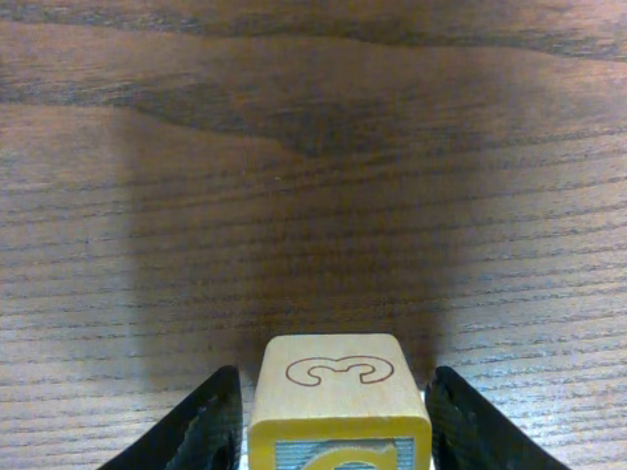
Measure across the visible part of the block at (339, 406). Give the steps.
Physical size ≈ 2.8 cm
Edge pixels: (254, 406), (424, 406)
Size in the image = 424 - 254 = 170 px
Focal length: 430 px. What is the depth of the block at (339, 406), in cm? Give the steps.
Depth = focal length * physical size / size in the image = 430 * 2.8 / 170 = 7.1 cm
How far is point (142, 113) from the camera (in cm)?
8.5
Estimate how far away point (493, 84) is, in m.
0.086
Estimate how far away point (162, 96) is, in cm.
8.5
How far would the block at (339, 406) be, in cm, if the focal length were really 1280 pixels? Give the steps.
Depth = focal length * physical size / size in the image = 1280 * 2.8 / 170 = 21.1 cm
